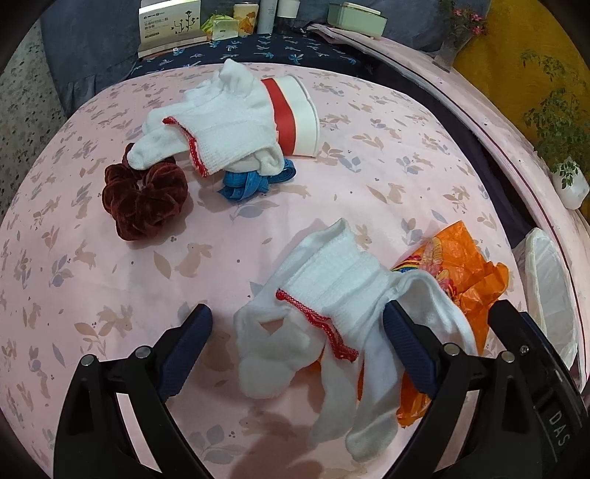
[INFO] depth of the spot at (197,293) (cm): 11.7
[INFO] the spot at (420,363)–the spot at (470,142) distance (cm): 59.3
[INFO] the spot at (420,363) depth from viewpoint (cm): 6.6
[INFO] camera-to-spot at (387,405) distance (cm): 8.2
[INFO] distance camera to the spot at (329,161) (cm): 18.4
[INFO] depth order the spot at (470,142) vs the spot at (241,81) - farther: spot at (470,142)
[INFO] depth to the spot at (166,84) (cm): 23.9
